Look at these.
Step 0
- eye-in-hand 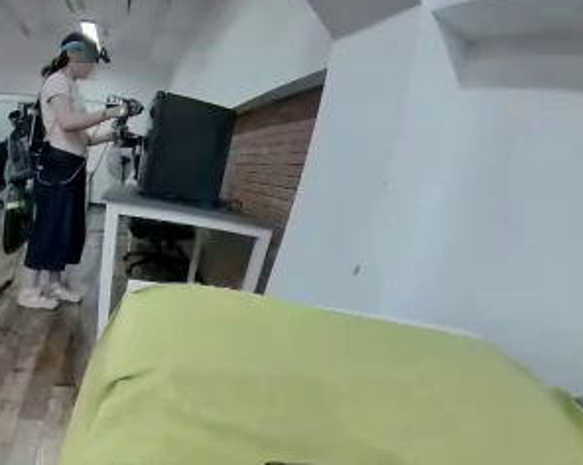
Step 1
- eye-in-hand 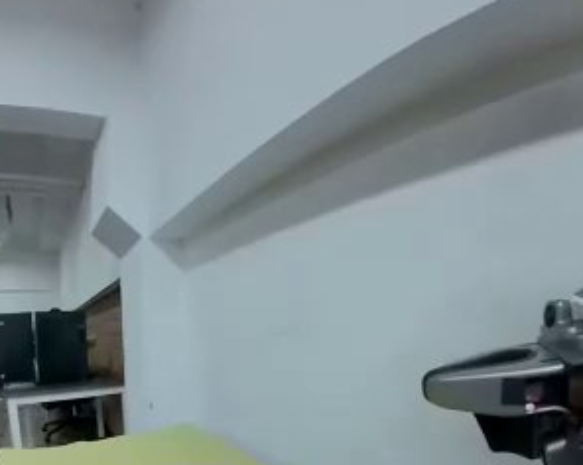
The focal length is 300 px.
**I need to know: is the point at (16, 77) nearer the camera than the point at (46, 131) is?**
Yes.

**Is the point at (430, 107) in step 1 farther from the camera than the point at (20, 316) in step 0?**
No.

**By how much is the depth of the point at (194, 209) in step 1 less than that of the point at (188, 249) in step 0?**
1.87m.

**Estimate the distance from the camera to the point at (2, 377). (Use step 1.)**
1.12m.

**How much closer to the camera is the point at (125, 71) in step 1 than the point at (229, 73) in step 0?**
0.86m.

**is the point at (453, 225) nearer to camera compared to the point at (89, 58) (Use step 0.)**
Yes.

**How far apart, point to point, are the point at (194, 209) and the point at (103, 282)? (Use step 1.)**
1.55m.

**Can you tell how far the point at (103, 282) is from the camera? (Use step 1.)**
2.02m.

